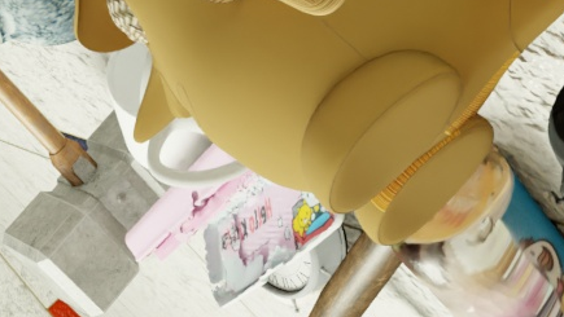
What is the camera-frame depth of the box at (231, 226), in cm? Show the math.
Edges: (159, 197), (313, 276)
True size across the view ≈ 11.7 cm
Size in the image = √((313 - 159)² + (276 - 197)²) = 173 px
Focal length ≈ 1190 px
Depth = focal length × true size / size in the image = 1190 × 11.7 / 173 = 80.5 cm
